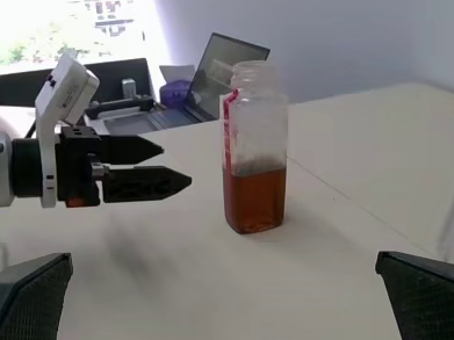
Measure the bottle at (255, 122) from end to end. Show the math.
Real size ≈ 15.7 cm
Opposite edges: (255, 62), (255, 232)
Apparent size = 232 − 62 = 170 px
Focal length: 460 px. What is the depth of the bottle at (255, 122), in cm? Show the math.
Distance = focal length × real size / apparent size = 460 × 15.7 / 170 = 42.5 cm
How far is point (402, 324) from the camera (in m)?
0.094
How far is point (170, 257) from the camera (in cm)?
42.2
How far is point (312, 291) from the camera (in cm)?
36.4
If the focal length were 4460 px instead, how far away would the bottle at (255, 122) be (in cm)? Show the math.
Distance = focal length × real size / apparent size = 4460 × 15.7 / 170 = 411.9 cm
